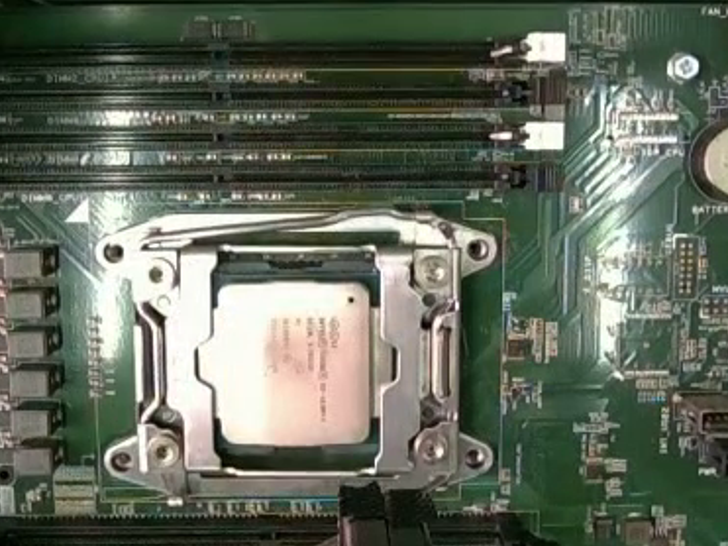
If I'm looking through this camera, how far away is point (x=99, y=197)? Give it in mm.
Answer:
About 196 mm
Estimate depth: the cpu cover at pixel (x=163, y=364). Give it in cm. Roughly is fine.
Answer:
About 20 cm
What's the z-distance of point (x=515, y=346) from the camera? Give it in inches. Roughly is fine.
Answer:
About 8 in
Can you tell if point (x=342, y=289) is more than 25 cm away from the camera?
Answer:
No
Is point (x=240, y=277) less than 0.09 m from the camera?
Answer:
No
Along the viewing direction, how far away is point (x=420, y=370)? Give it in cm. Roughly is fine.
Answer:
About 20 cm
